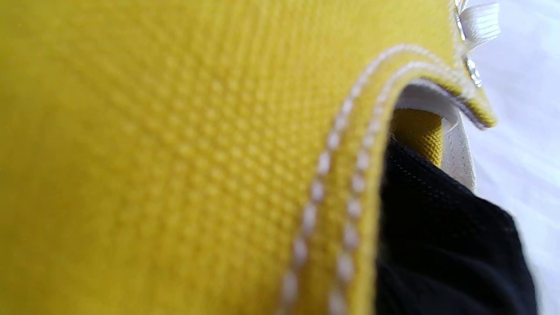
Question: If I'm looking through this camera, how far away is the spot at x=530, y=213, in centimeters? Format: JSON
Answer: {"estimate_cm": 35.7}

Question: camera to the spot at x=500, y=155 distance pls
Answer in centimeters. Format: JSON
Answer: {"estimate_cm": 37.6}

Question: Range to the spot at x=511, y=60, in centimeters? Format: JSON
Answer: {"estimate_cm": 39.9}

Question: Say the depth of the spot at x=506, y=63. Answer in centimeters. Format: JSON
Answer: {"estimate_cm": 39.9}

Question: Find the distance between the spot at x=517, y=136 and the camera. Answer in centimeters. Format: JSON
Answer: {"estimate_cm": 37.9}

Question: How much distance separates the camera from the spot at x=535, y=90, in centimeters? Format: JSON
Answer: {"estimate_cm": 38.7}

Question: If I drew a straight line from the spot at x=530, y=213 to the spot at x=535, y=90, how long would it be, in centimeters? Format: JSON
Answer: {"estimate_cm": 20.3}

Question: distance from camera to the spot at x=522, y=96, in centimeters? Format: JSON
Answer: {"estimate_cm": 38.8}

